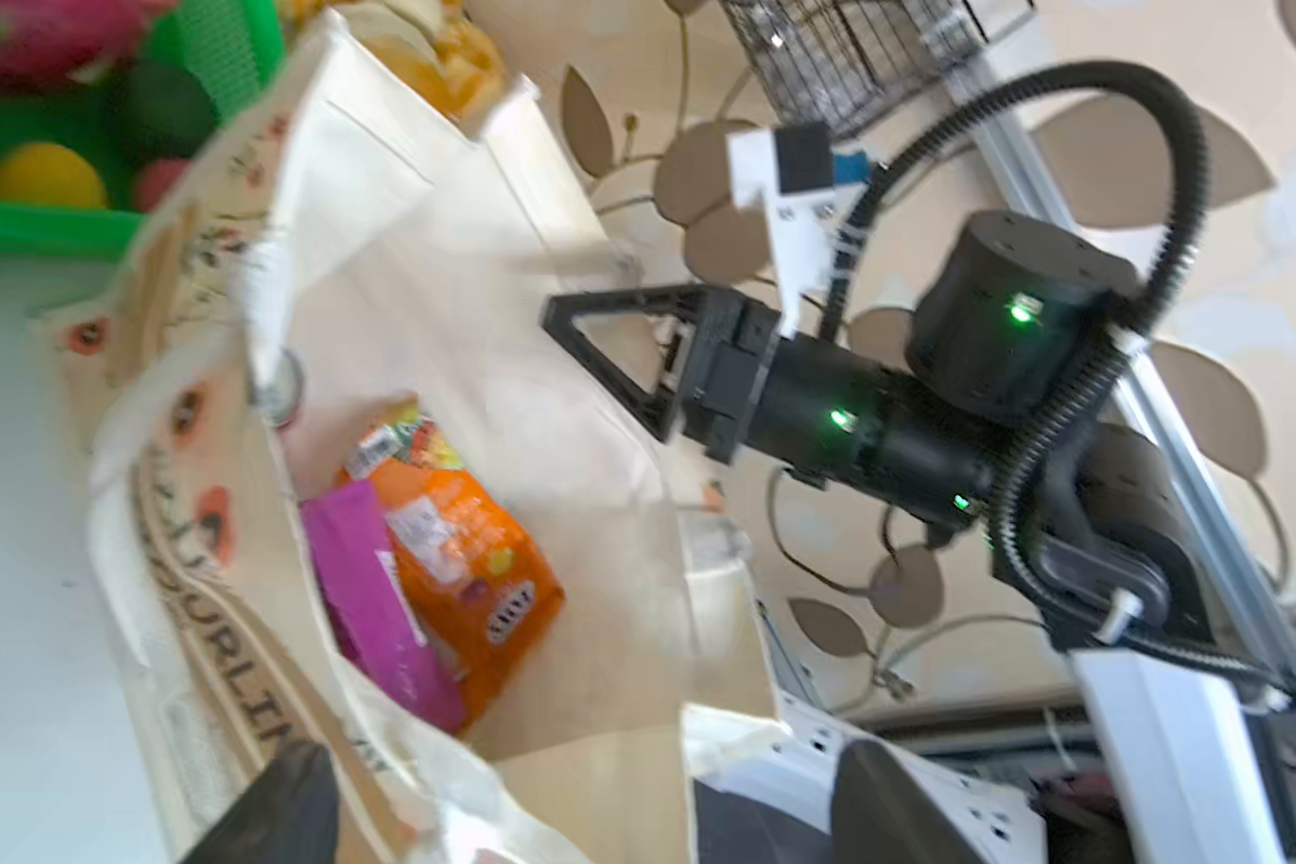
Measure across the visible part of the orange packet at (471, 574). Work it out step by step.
True size ~ 14.0 cm
Opposite edges: (402, 419), (517, 674)
Size in pixels = sqrt((517 - 402)**2 + (674 - 419)**2) = 280 px
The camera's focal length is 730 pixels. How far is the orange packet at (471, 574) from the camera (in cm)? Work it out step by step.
Depth = focal length * true size / size in pixels = 730 * 14.0 / 280 = 36.5 cm
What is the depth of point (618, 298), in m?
0.317
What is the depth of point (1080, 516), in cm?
27.9
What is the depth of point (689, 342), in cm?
29.7
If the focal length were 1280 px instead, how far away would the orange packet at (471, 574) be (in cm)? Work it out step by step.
Depth = focal length * true size / size in pixels = 1280 * 14.0 / 280 = 64.0 cm
